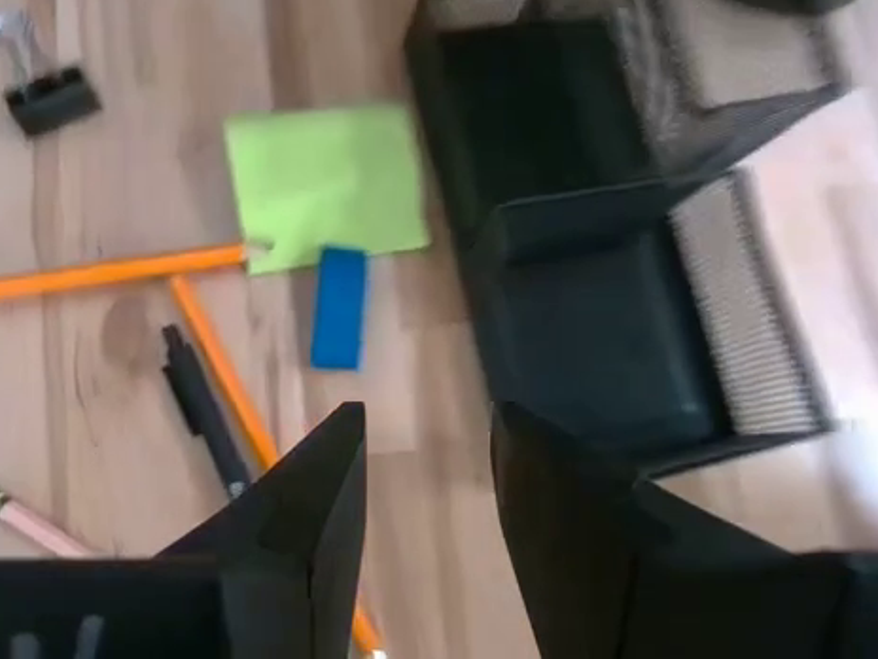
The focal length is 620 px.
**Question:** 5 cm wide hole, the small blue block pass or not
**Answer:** yes

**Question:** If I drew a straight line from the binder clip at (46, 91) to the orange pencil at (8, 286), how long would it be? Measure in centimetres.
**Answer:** 8.2 cm

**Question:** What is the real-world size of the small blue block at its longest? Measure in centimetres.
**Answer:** 4.9 cm

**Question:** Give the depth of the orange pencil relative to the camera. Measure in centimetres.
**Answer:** 22.4 cm

